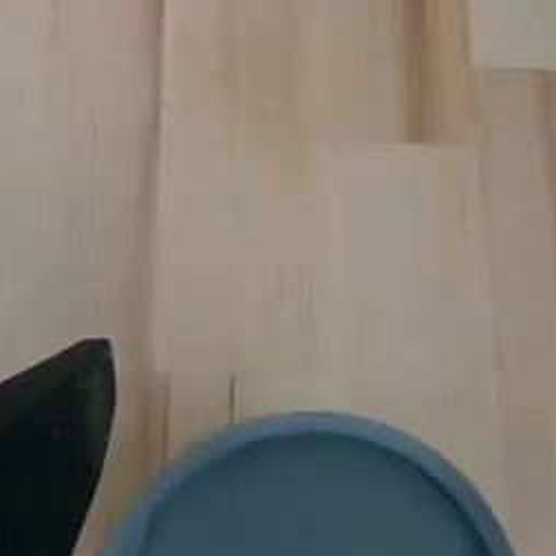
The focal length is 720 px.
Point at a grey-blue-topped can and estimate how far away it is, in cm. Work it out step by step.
Pixel: (314, 526)
Edge pixels: (124, 524), (497, 524)
Apparent size = 497 - 124 = 373 px
Physical size: about 5.4 cm
Distance from the camera = focal length * physical size / apparent size = 720 * 5.4 / 373 = 10.4 cm
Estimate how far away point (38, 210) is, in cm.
19.0
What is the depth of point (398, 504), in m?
0.106
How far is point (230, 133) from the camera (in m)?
0.203
